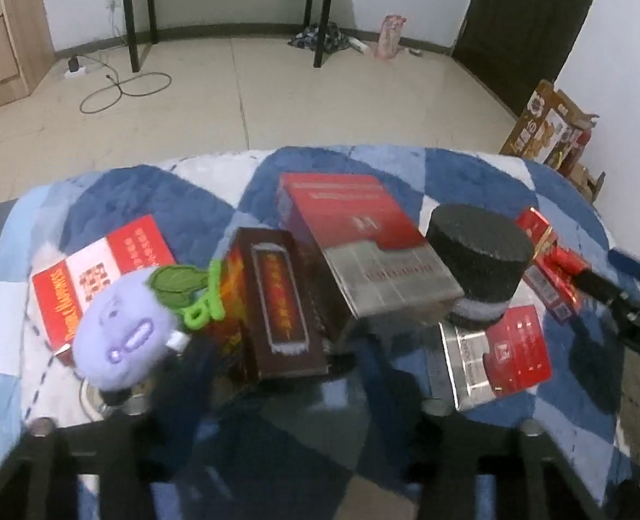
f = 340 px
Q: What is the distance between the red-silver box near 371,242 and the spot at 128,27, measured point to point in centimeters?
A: That's roughly 145.9 centimeters.
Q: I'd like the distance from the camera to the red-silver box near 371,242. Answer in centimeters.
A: The depth is 13.9 centimeters.
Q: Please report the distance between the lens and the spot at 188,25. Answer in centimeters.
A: The camera is 138.0 centimeters from the spot at 188,25.
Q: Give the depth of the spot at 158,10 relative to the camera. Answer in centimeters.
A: It's roughly 123.3 centimeters from the lens.
